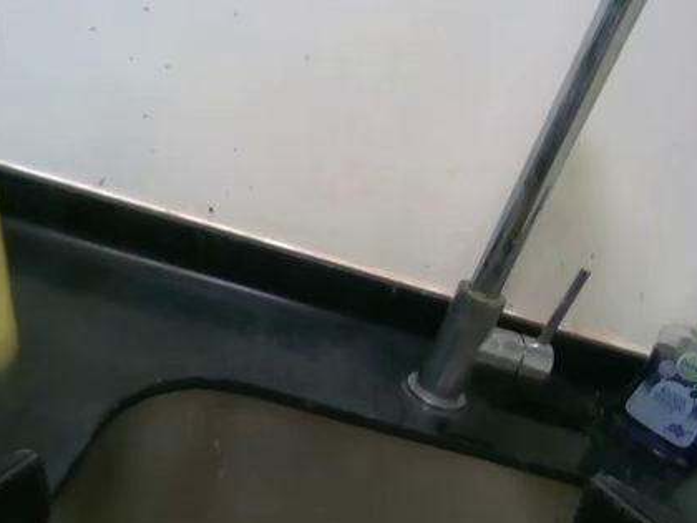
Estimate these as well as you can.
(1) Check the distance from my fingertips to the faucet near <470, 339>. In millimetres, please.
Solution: Estimated at 346mm.
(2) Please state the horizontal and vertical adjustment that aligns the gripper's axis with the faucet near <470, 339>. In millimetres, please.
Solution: Go 118mm to the right and 147mm down.
